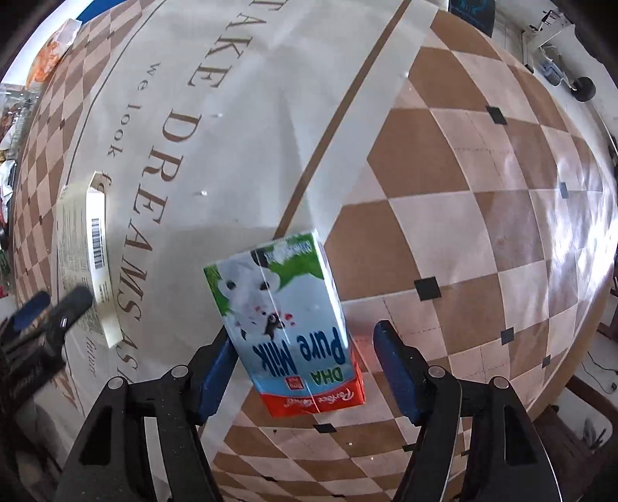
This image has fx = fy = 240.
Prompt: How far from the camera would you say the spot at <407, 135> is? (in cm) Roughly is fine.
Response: 11 centimetres.

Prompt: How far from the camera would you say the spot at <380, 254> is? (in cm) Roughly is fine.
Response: 12 centimetres.

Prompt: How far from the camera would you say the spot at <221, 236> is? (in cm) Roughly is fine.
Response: 13 centimetres.

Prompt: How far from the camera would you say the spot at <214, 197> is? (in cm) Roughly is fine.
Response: 13 centimetres.

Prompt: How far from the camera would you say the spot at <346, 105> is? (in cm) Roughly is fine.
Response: 11 centimetres.

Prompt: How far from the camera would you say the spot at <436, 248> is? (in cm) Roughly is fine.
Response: 12 centimetres.

